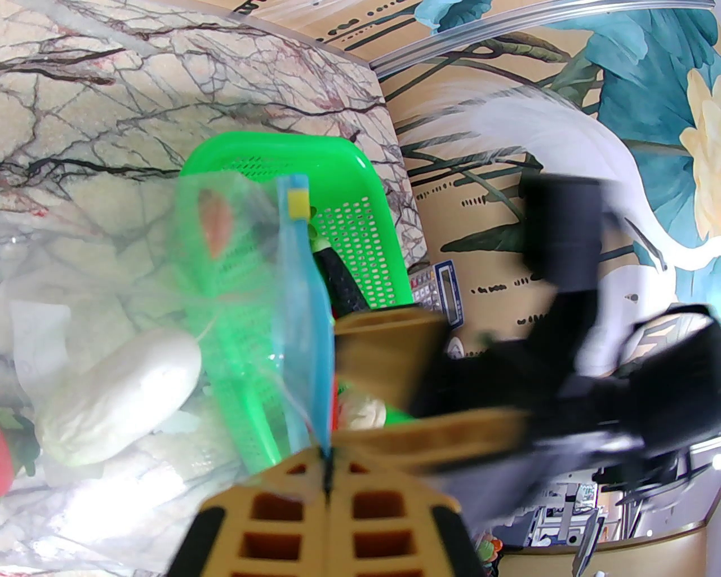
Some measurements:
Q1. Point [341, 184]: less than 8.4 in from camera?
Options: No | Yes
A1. No

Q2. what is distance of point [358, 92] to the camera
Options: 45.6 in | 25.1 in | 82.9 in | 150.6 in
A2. 25.1 in

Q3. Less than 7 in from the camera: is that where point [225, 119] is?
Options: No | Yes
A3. No

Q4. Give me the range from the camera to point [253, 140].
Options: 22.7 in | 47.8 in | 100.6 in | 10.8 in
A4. 10.8 in

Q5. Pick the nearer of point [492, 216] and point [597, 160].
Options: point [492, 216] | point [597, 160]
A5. point [597, 160]

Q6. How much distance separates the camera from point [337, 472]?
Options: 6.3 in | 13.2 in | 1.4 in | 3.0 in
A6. 3.0 in

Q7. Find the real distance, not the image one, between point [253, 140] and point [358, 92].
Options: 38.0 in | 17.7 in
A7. 17.7 in

